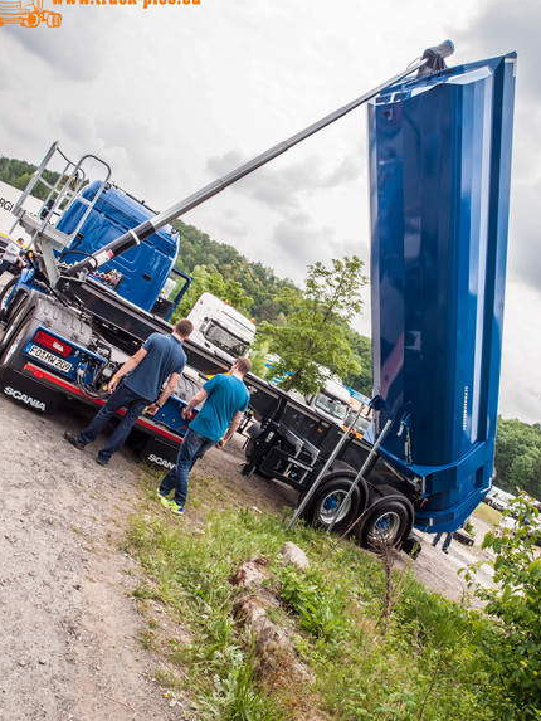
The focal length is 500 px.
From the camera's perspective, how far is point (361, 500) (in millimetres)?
7051

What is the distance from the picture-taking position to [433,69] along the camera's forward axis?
18.4 feet

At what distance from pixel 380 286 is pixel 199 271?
29312 mm

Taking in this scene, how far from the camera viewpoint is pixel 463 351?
5.64 m

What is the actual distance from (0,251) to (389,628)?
800 inches

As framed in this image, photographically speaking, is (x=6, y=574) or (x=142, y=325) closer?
(x=6, y=574)

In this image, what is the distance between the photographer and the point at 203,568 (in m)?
3.72

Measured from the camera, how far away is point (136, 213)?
27.3ft

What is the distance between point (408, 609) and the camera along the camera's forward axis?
5597mm

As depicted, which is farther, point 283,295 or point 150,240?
point 283,295

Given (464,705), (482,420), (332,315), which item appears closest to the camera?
(464,705)

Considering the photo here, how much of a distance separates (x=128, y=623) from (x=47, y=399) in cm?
297

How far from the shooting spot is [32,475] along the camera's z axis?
13.0 feet

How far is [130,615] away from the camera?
296 cm

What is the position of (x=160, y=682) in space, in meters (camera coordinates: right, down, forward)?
(-0.56, 1.65, 2.60)

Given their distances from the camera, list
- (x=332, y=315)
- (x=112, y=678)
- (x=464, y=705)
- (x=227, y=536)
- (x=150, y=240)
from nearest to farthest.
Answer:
1. (x=112, y=678)
2. (x=464, y=705)
3. (x=227, y=536)
4. (x=150, y=240)
5. (x=332, y=315)

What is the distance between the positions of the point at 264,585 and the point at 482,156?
4.74 meters

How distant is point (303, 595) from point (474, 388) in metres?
3.45

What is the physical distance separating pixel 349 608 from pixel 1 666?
9.59 feet

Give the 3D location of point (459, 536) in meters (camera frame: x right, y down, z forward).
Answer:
(5.44, 5.05, 14.37)

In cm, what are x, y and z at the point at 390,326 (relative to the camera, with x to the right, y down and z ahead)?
(146, -41, 602)

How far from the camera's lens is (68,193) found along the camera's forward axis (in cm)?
578

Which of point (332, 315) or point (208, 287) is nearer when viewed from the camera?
point (332, 315)
